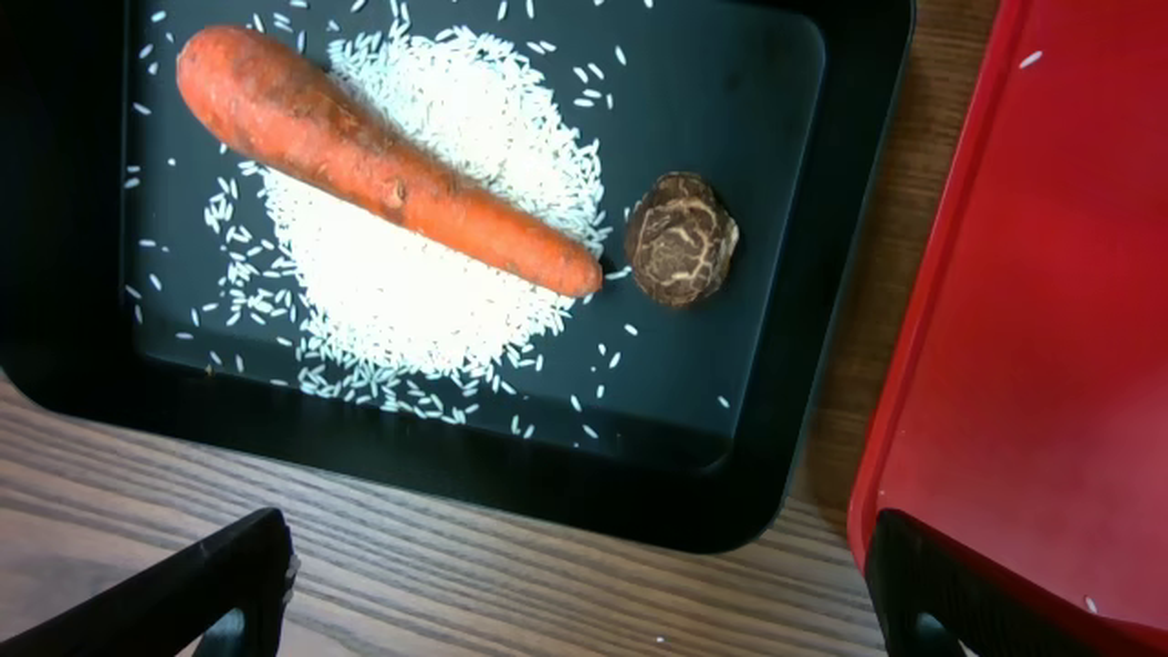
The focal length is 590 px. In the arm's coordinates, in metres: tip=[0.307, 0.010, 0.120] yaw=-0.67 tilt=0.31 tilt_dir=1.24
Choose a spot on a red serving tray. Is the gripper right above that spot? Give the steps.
Red serving tray: at (1015, 453)
Spot straight below the gripper: (618, 365)
Gap right in the image ≈ 0.145 m
Gap up in the image ≈ -0.030 m
Image right, in the arm's axes = (cos(yaw), sin(yaw)) = (cos(-0.67), sin(-0.67)) = (0.784, -0.621)
Image up, in the arm's axes = (-sin(yaw), cos(yaw)) = (0.621, 0.784)
Move = gap right × image right + gap up × image up = 0.145 × (0.784, -0.621) + (-0.030) × (0.621, 0.784) = (0.095, -0.114) m
Target = tip + move = (0.307, 0.010) + (0.095, -0.114) = (0.402, -0.104) m
Distance to move = √(0.095² + (-0.114)²) = 0.148 m
Lined up (within 0.02 m)? 0.148 ≥ 0.02, so no
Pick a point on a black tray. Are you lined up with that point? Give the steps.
Black tray: at (760, 93)
Spot straight below the gripper: (618, 365)
Gap right in the image ≈ 0.046 m
Gap up in the image ≈ 0.095 m
Image right, in the arm's axes = (cos(yaw), sin(yaw)) = (cos(-0.67), sin(-0.67)) = (0.784, -0.621)
Image up, in the arm's axes = (-sin(yaw), cos(yaw)) = (0.621, 0.784)
Move = gap right × image right + gap up × image up = 0.046 × (0.784, -0.621) + 0.095 × (0.621, 0.784) = (0.095, 0.046) m
Target = tip + move = (0.307, 0.010) + (0.095, 0.046) = (0.402, 0.056) m
Distance to move = √(0.095² + 0.046²) = 0.106 m
Lined up (within 0.02 m)? 0.106 ≥ 0.02, so no
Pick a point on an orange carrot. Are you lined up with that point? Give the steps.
Orange carrot: at (261, 97)
Spot straight below the gripper: (618, 365)
Gap right in the image ≈ -0.106 m
Gap up in the image ≈ 0.087 m
Image right, in the arm's axes = (cos(yaw), sin(yaw)) = (cos(-0.67), sin(-0.67)) = (0.784, -0.621)
Image up, in the arm's axes = (-sin(yaw), cos(yaw)) = (0.621, 0.784)
Move = gap right × image right + gap up × image up = -0.106 × (0.784, -0.621) + 0.087 × (0.621, 0.784) = (-0.029, 0.134) m
Target = tip + move = (0.307, 0.010) + (-0.029, 0.134) = (0.278, 0.144) m
Distance to move = √((-0.029)² + 0.134²) = 0.137 m
Lined up (within 0.02 m)? 0.137 ≥ 0.02, so no
